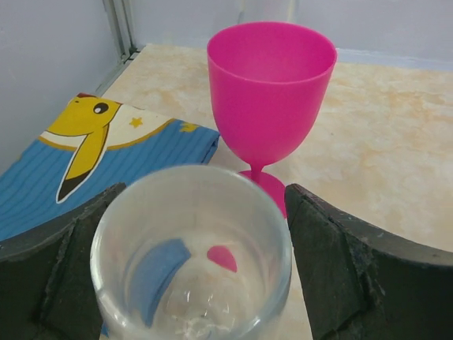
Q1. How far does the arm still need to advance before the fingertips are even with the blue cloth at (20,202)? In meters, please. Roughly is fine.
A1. 0.07

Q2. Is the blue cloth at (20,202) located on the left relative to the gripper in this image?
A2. Yes

